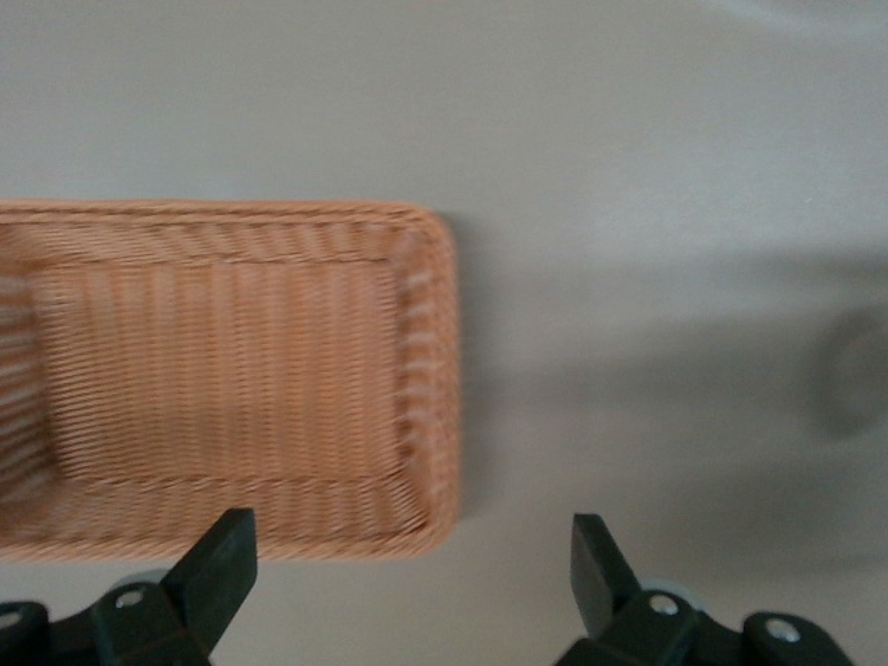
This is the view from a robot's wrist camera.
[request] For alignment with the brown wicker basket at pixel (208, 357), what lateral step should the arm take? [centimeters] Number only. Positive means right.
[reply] -17.4
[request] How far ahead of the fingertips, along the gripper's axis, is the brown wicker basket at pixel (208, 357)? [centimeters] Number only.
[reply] 25.0
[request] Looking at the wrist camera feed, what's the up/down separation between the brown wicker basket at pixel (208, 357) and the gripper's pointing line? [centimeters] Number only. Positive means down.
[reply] -2.6
